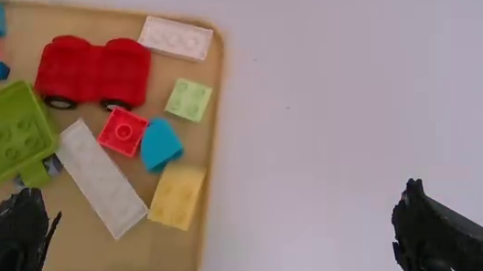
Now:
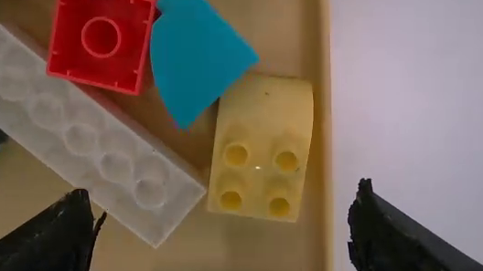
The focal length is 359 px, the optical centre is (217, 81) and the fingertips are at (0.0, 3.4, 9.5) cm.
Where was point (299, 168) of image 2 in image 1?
[191, 201]
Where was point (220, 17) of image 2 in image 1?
[173, 131]
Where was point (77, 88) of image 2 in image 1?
[104, 152]
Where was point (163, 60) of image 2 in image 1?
[146, 142]
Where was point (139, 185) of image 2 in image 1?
[117, 205]
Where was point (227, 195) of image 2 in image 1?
[157, 210]
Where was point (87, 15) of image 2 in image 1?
[120, 122]
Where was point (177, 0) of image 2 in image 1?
[157, 121]
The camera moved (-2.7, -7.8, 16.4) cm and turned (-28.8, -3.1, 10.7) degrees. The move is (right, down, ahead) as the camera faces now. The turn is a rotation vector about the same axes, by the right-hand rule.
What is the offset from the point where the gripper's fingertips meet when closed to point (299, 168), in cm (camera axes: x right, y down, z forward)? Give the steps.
In image 1: (191, 201)
Lens distortion: small
Corrected for the turn = (191, 201) rotated by (28.8, 3.1, -10.7) degrees = (216, 17)
Parallax in y = 17 − 168 = -151 px
Pixels from centre = 17 − 81 = -64 px
Depth = (focal length × move down − pixels from centre × move ahead) / parallax = (359 × (-7.8) − (-64) × 16.4) / (-151) = (-2800.2 − (-1049.6)) / (-151) = -1750.6 / (-151) = 11.6 cm
Right of the camera = (x − centre x) × depth / focal length = (299 − 217) × 11.6 / 359 = 2.6 cm
Down from the camera = (y − centre y) × depth / focal length = (168 − 81) × 11.6 / 359 = 2.8 cm
Offset = (right, down, depth) − fingertips = (2.6, 2.8, 11.6) − (0.0, 3.4, 9.5) = (2.6, -0.6, 2.1) cm
Between the fingers? no
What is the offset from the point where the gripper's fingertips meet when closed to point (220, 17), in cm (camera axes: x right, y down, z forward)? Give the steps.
In image 1: (173, 131)
Lens distortion: small
Corrected for the turn = (173, 131) rotated by (28.8, 3.1, -10.7) degrees = (184, -48)
Parallax in y = -48 − 17 = -65 px
Pixels from centre = -48 − 81 = -129 px
Depth = (focal length × move down − pixels from centre × move ahead) / parallax = (359 × (-7.8) − (-129) × 16.4) / (-65) = (-2800.2 − (-2115.6)) / (-65) = -684.6 / (-65) = 10.5 cm
Right of the camera = (x − centre x) × depth / focal length = (220 − 217) × 10.5 / 359 = 0.1 cm
Down from the camera = (y − centre y) × depth / focal length = (17 − 81) × 10.5 / 359 = -1.9 cm
Offset = (right, down, depth) − fingertips = (0.1, -1.9, 10.5) − (0.0, 3.4, 9.5) = (0.1, -5.3, 1.0) cm
Between the fingers? no
